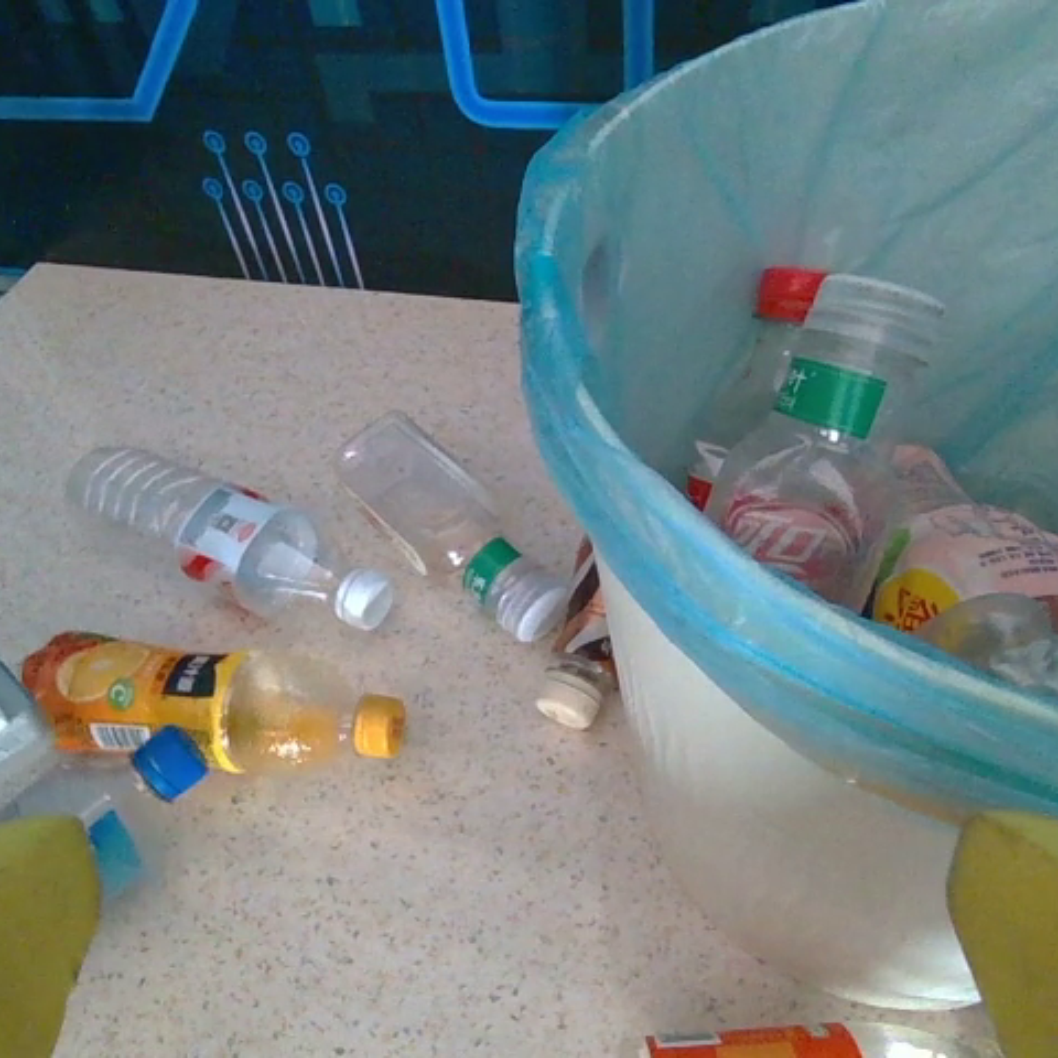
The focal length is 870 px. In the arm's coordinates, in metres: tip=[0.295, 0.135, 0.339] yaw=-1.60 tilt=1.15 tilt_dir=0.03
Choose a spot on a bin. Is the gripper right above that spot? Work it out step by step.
Bin: pixel (1001, 155)
Spot straight below the gripper: below the picture
Gap right in the picture ≈ 0.162 m
Gap up in the picture ≈ 0.260 m
Picture right, in the arm's axes = (cos(yaw), sin(yaw)) = (cos(-1.60), sin(-1.60)) = (-0.029, -1.000)
Picture up, in the arm's axes = (-sin(yaw), cos(yaw)) = (1.000, -0.029)
Move = gap right × picture right + gap up × picture up = 0.162 × (-0.029, -1.000) + 0.260 × (1.000, -0.029) = (0.255, -0.170) m
Target = tip + move = (0.295, 0.135) + (0.255, -0.170) = (0.550, -0.035) m
Distance to move = √(0.255² + (-0.170)²) = 0.306 m
Lined up (within 0.02 m)? 0.306 ≥ 0.02, so no
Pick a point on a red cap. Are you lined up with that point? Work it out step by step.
Red cap: pixel (785, 287)
Spot straight below the gripper: below the picture
Gap right in the picture ≈ 0.088 m
Gap up in the picture ≈ 0.240 m
Picture right, in the arm's axes = (cos(yaw), sin(yaw)) = (cos(-1.60), sin(-1.60)) = (-0.029, -1.000)
Picture up, in the arm's axes = (-sin(yaw), cos(yaw)) = (1.000, -0.029)
Move = gap right × picture right + gap up × picture up = 0.088 × (-0.029, -1.000) + 0.240 × (1.000, -0.029) = (0.237, -0.095) m
Target = tip + move = (0.295, 0.135) + (0.237, -0.095) = (0.532, 0.040) m
Distance to move = √(0.237² + (-0.095)²) = 0.255 m
Lined up (within 0.02 m)? 0.255 ≥ 0.02, so no
